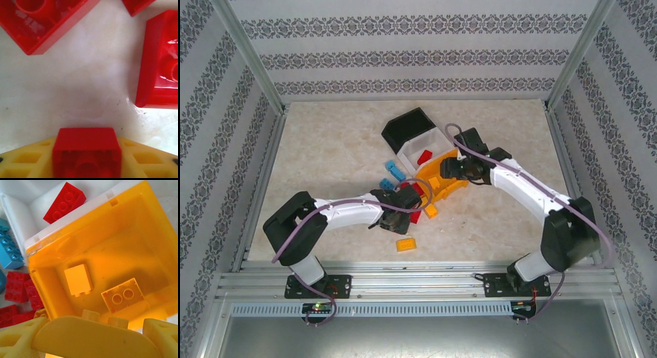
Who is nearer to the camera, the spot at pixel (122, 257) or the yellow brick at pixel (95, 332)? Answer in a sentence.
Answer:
The closer one is the yellow brick at pixel (95, 332).
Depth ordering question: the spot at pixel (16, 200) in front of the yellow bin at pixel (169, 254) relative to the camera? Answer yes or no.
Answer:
No.
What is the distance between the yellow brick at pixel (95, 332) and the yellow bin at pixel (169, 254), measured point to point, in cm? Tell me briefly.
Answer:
About 10.9 centimetres apart.
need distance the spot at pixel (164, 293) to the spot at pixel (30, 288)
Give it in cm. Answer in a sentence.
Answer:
The distance is about 19.0 centimetres.
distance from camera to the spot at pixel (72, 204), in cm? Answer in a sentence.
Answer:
The camera is 21.0 centimetres from the spot at pixel (72, 204).
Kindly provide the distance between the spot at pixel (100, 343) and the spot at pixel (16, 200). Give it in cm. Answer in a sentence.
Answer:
I'd say 24.4 centimetres.
